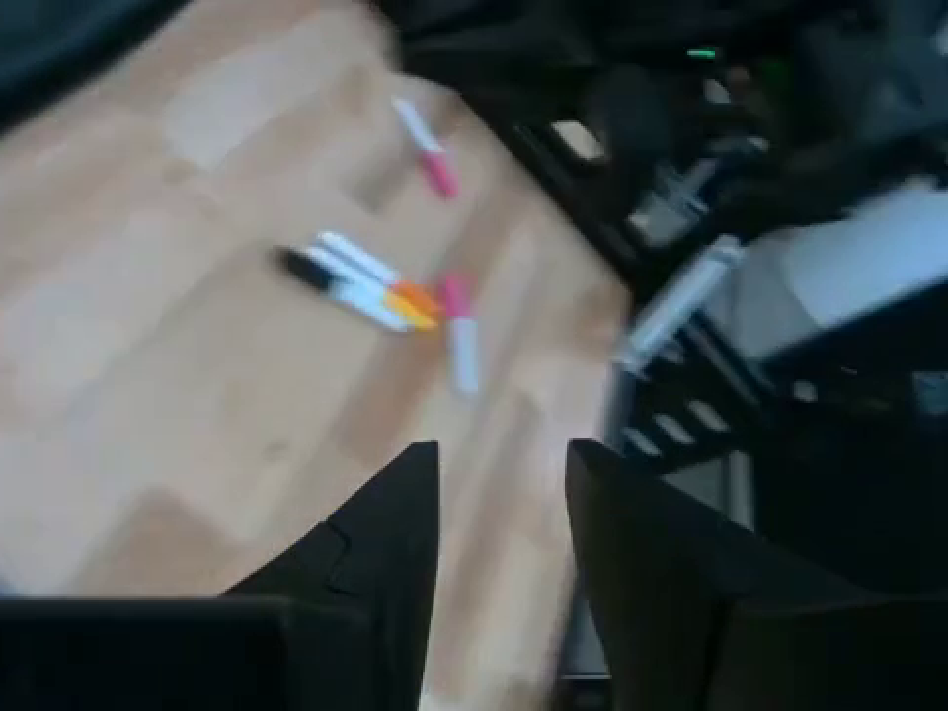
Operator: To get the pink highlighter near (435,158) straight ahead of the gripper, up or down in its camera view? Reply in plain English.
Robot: That's a move up.
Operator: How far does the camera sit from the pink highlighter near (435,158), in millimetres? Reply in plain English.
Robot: 489 mm from the camera.
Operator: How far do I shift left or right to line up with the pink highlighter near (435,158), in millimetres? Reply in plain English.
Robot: About 23 mm left, I think.
